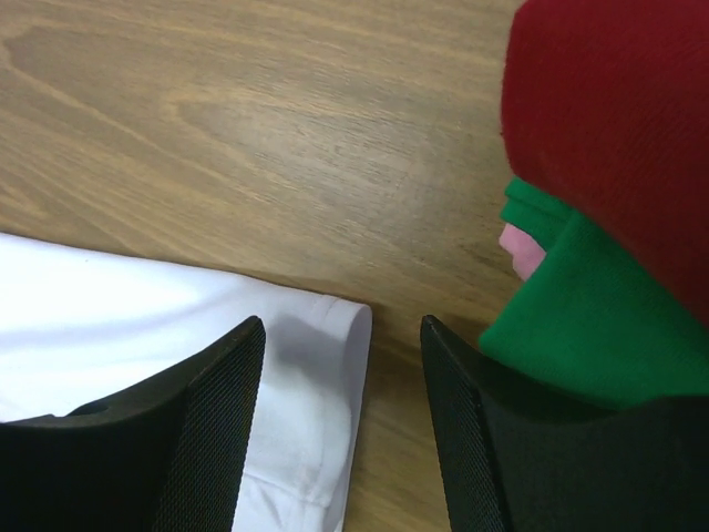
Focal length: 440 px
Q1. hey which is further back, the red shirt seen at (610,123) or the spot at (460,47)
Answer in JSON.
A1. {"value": "spot at (460,47)"}

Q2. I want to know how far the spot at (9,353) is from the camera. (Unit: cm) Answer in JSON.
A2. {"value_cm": 23.4}

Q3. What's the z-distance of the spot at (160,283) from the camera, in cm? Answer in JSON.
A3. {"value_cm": 19.4}

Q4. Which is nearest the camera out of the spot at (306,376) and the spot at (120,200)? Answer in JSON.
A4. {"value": "spot at (306,376)"}

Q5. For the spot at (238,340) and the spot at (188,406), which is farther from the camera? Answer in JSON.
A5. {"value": "spot at (238,340)"}

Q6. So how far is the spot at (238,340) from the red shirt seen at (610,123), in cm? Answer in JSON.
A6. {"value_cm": 10.0}

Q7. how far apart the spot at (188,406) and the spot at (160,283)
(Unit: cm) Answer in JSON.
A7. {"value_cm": 12.5}

